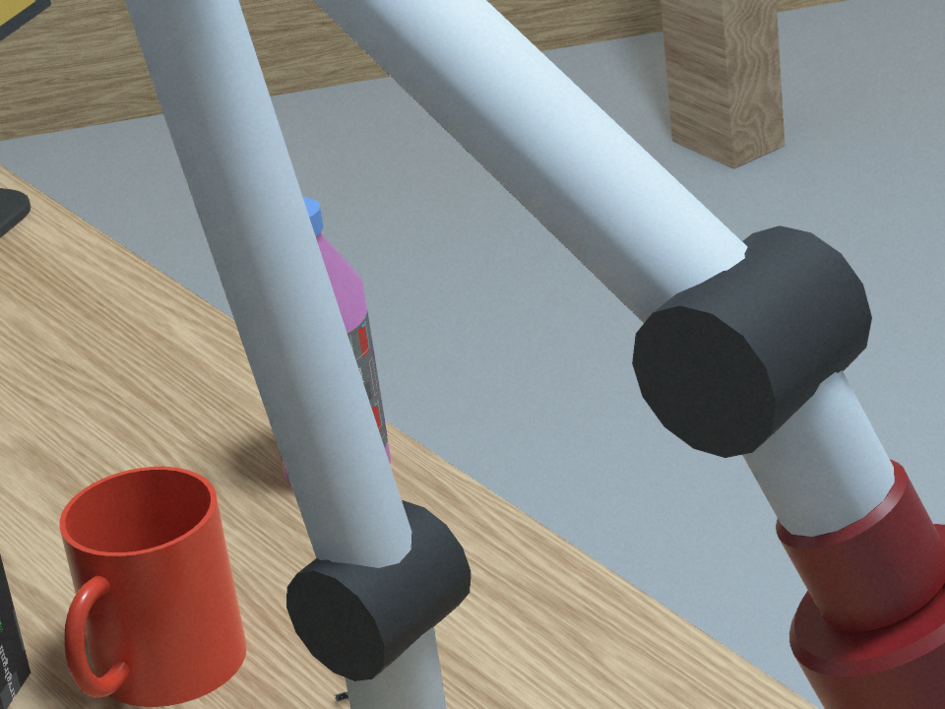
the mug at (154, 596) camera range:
1.3 m
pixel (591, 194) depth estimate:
0.9 m
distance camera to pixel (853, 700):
0.9 m
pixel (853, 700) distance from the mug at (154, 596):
0.5 m
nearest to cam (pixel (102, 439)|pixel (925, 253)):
pixel (102, 439)
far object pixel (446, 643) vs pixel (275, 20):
pixel (275, 20)
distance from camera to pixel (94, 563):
1.3 m
